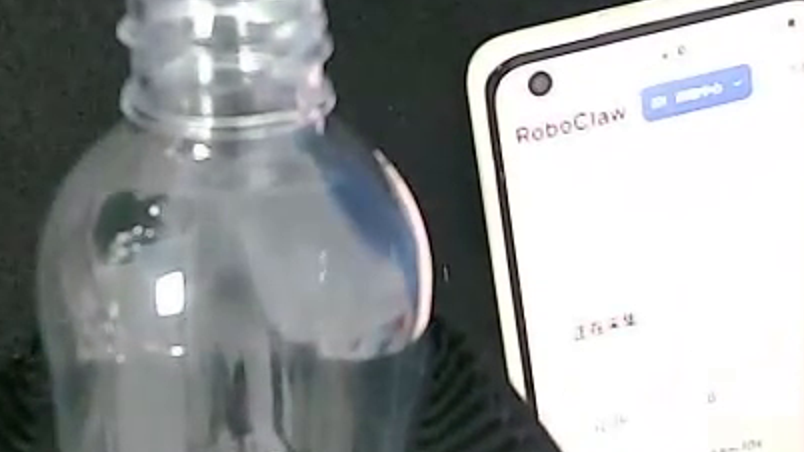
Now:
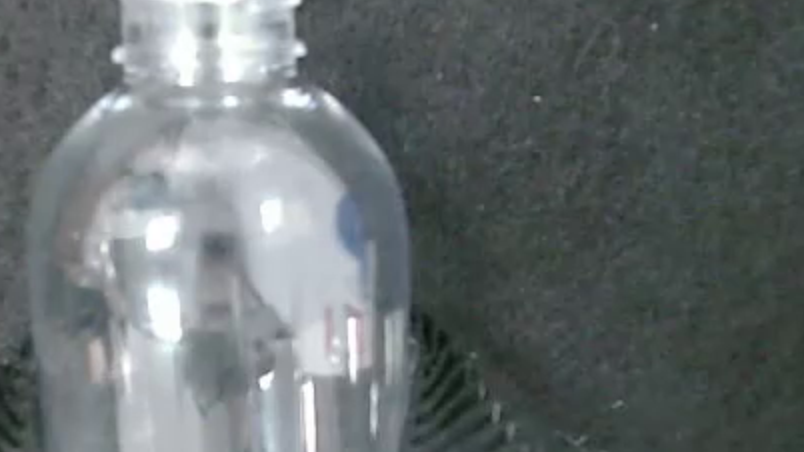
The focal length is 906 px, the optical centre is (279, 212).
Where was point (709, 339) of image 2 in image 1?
out of view
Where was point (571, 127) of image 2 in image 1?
out of view
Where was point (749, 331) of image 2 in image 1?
out of view
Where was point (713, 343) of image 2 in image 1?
out of view
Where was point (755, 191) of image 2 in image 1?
out of view
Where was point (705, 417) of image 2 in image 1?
out of view
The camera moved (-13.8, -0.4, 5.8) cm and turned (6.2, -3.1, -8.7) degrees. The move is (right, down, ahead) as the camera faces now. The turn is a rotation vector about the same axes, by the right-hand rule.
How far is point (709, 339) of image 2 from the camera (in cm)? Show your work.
Same point in image 1: out of view, so can't triangulate
Depth ~ 13.1 cm
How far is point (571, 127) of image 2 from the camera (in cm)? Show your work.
Same point in image 1: out of view, so can't triangulate
Depth ~ 12.3 cm
